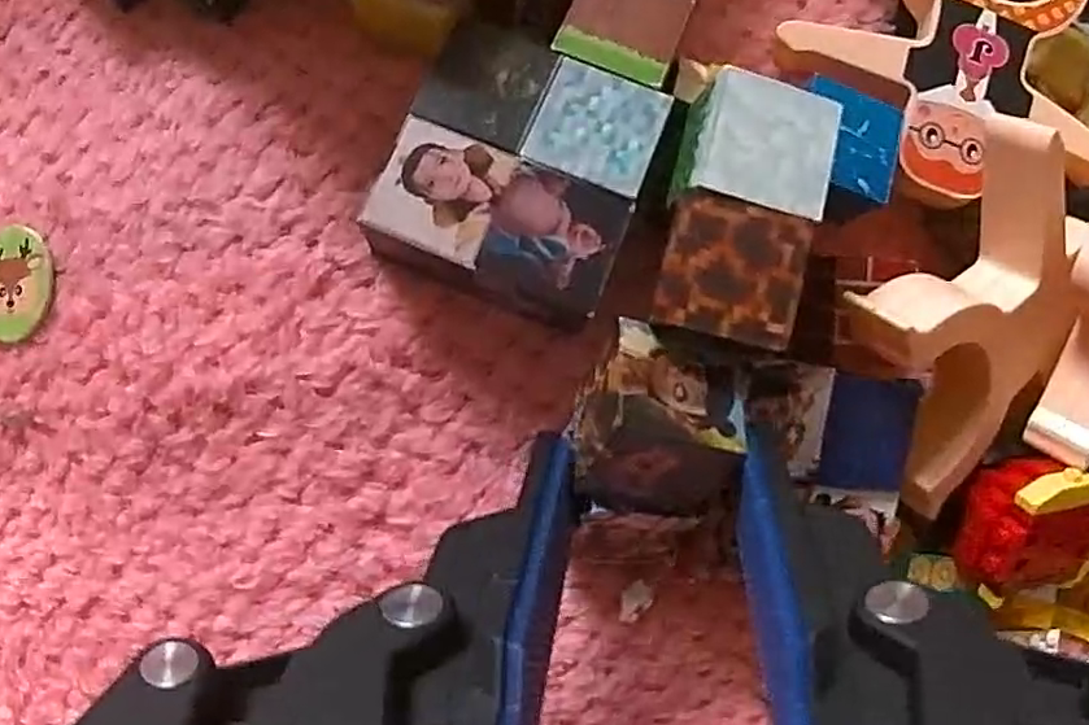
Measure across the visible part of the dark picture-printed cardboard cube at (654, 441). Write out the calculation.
Physical span ≈ 2.7 cm
Edge pixels: (624, 511), (696, 349)
Span in the image = √((696 - 624)² + (511 - 349)²) = 177 px
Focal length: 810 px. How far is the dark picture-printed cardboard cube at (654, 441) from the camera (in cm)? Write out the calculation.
Depth = focal length × physical span / span in the image = 810 × 2.7 / 177 = 12.4 cm
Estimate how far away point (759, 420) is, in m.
0.13
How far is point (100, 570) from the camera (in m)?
0.12
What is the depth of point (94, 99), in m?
0.13
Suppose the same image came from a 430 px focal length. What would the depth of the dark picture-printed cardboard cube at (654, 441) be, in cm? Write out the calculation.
Depth = focal length × physical span / span in the image = 430 × 2.7 / 177 = 6.6 cm
